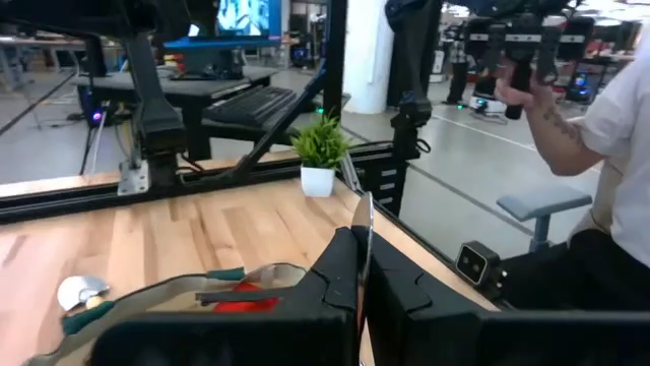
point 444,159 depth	10.5 ft.
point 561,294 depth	2.4 ft.
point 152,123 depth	1.9 ft.
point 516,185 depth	8.9 ft.
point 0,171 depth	8.3 ft.
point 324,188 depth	2.2 ft.
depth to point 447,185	8.7 ft.
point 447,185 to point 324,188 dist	7.3 ft.
